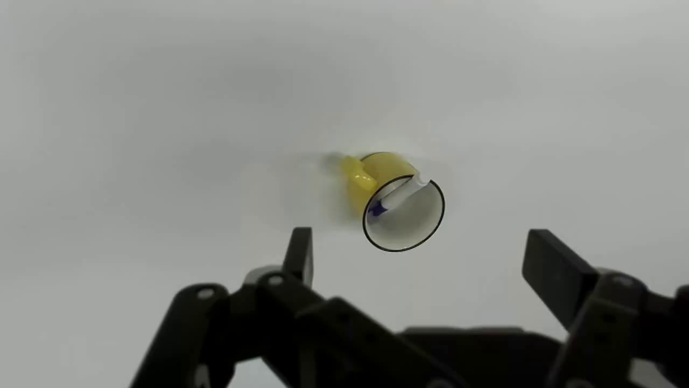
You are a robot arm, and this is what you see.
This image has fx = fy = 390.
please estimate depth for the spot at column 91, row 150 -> ~39.9 centimeters
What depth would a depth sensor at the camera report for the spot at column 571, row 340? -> ~8.4 centimeters
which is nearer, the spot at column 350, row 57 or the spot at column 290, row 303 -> the spot at column 290, row 303
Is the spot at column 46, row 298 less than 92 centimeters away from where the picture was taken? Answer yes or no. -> yes
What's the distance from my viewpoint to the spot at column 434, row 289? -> ~62.5 centimeters
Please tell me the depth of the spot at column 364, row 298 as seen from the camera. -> ~59.3 centimeters
